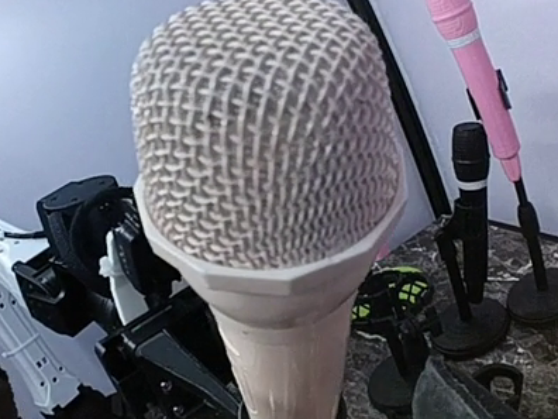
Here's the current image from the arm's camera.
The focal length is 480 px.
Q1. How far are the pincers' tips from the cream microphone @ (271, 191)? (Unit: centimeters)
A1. Roughly 5.5 cm

